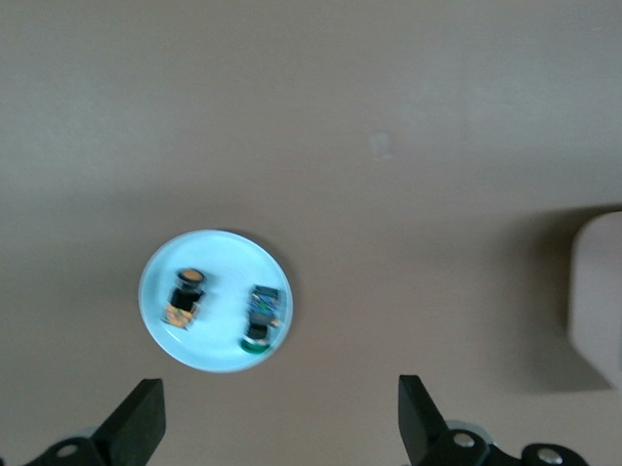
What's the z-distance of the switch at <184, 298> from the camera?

47.8 cm.

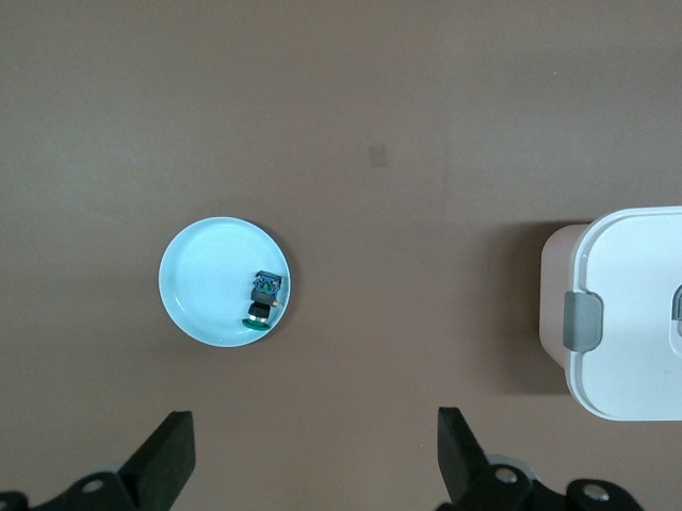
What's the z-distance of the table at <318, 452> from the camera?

62.9 cm.

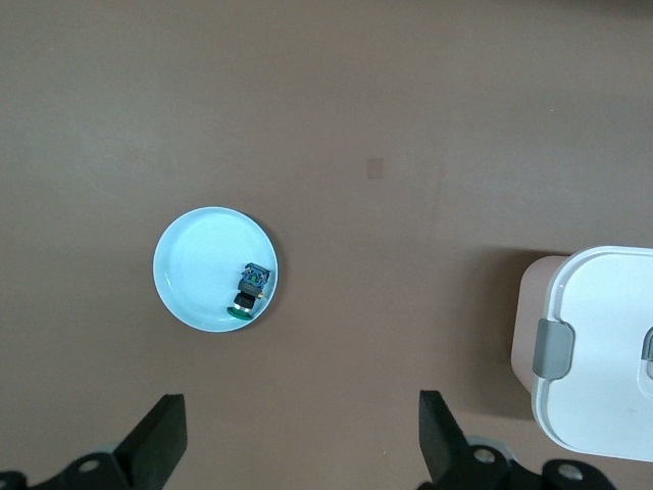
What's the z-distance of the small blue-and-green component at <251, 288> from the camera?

56.6 cm.

